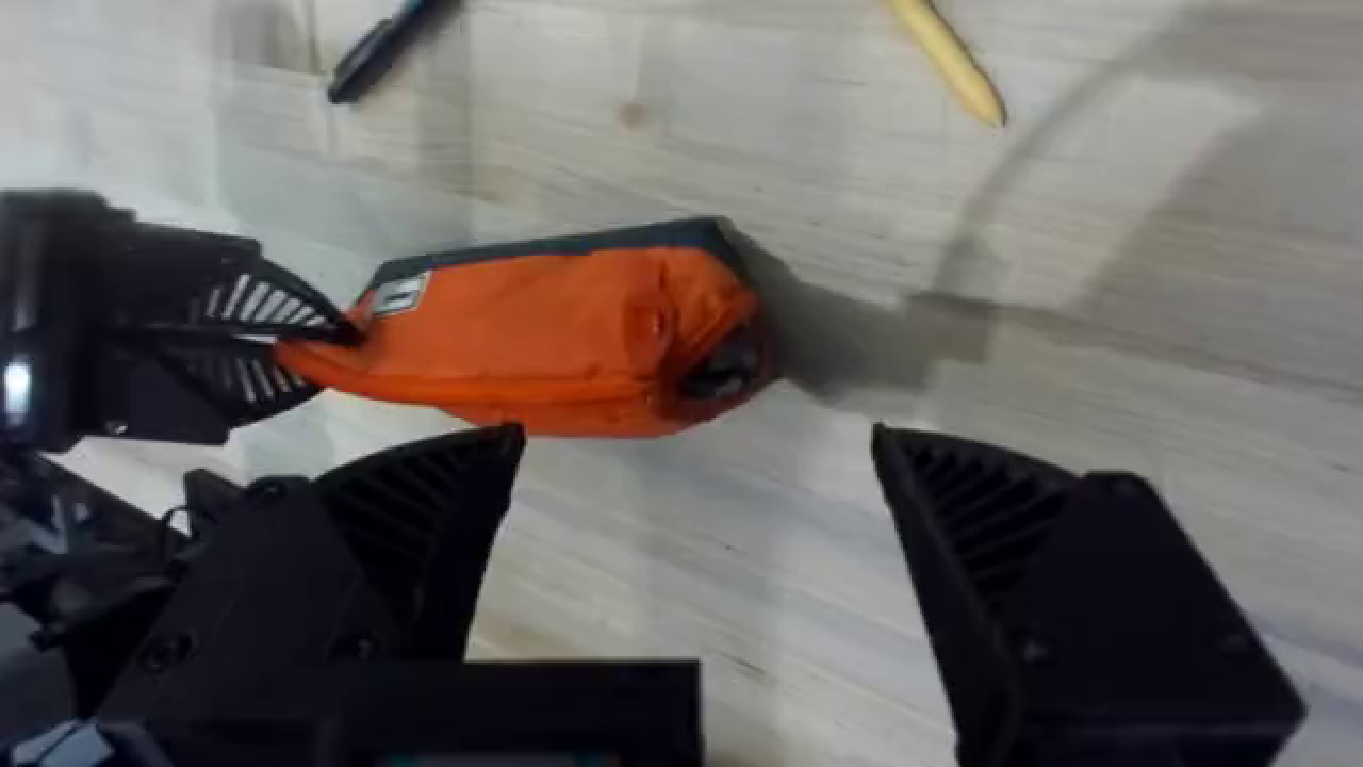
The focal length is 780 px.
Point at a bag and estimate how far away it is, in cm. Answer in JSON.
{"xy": [580, 337], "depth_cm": 28.2}
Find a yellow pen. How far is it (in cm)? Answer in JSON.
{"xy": [933, 35], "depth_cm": 26.9}
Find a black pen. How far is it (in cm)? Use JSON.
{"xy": [380, 45], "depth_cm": 38.0}
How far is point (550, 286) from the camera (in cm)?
31.0
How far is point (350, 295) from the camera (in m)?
0.452
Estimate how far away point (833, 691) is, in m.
0.373
